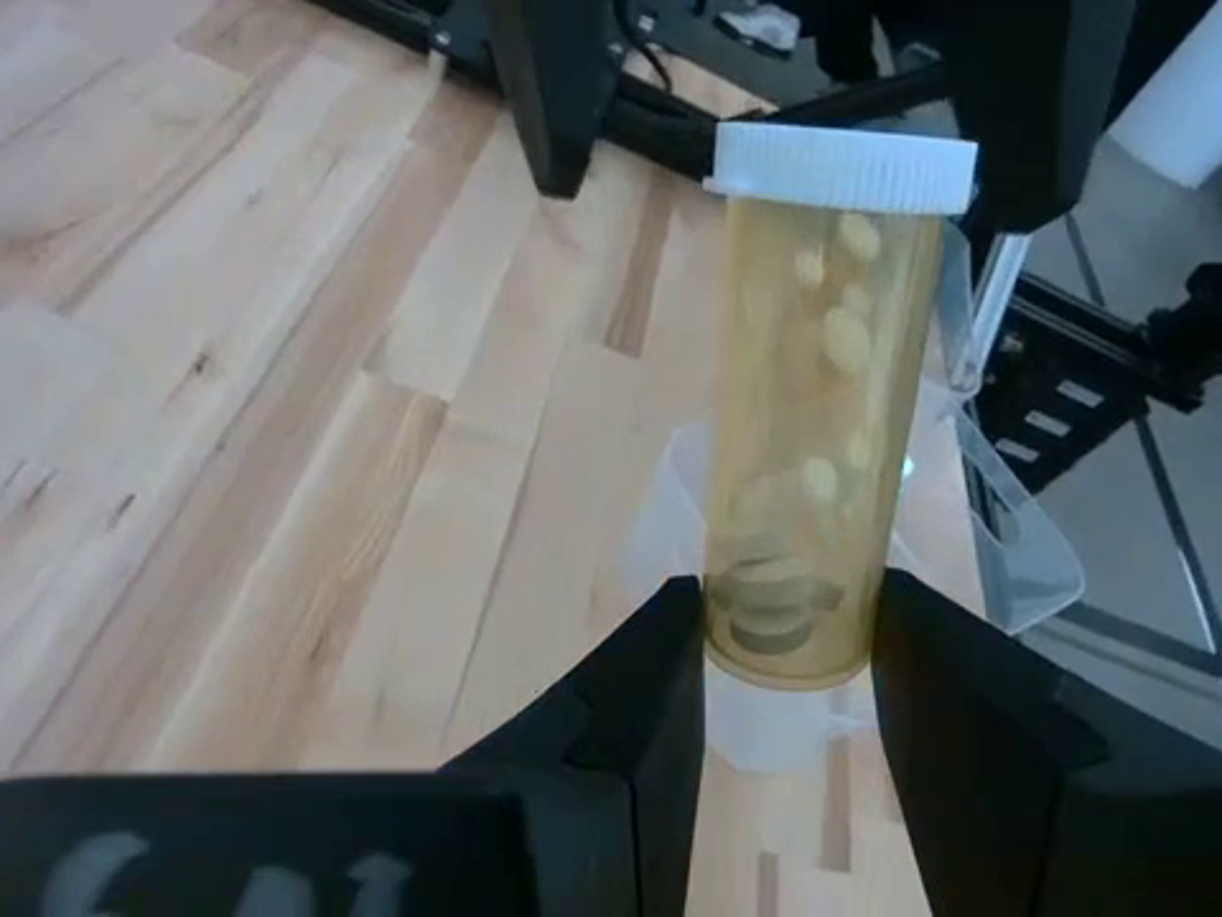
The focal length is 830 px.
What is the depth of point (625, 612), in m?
0.38
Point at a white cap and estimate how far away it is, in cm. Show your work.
Pixel: (846, 169)
Endpoints: (714, 155), (972, 180)
Size in pixels = √((972 - 714)² + (180 - 155)²) = 259 px
Physical size ≈ 2.6 cm
Distance from the camera = focal length · physical size / size in pixels = 830 · 2.6 / 259 = 8.3 cm
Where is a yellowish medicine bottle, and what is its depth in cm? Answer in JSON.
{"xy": [826, 383], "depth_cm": 8.7}
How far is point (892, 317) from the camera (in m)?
0.09
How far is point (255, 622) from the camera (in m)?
0.30
